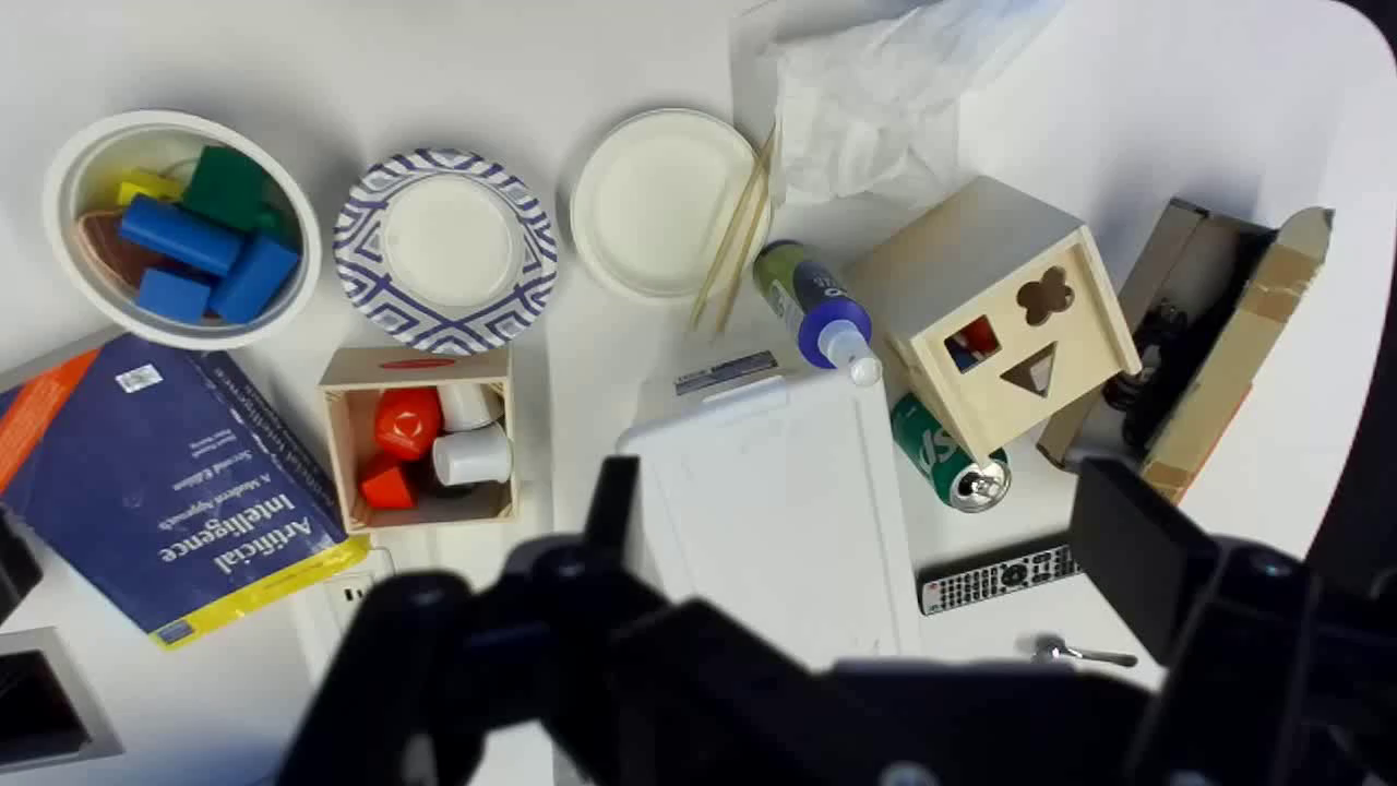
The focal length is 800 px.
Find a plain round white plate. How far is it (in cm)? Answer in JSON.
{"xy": [644, 202], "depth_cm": 62.0}
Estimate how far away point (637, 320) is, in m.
0.668
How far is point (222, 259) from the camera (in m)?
0.518
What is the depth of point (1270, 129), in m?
0.695
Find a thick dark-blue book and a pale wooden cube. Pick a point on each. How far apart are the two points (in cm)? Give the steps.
Thick dark-blue book: pixel (165, 468), depth ≈ 59.5 cm
Pale wooden cube: pixel (977, 268), depth ≈ 56.7 cm
Gap across the image ≈ 61.1 cm
Depth gap = 59.5 - 56.7 = 2.8 cm
Distance = sqrt(gap across the image^2 + depth gap^2) = sqrt(61.1^2 + 2.8^2) = 61.2 cm
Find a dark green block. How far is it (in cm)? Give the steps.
Pixel: (223, 188)
Edges: (215, 220), (243, 155)
Size in the image = sqrt((243 - 215)^2 + (220 - 155)^2) = 71 px
Actual size ≈ 4.5 cm
Depth = focal length * actual size / size in the image = 800 * 4.5 / 71 = 50.7 cm
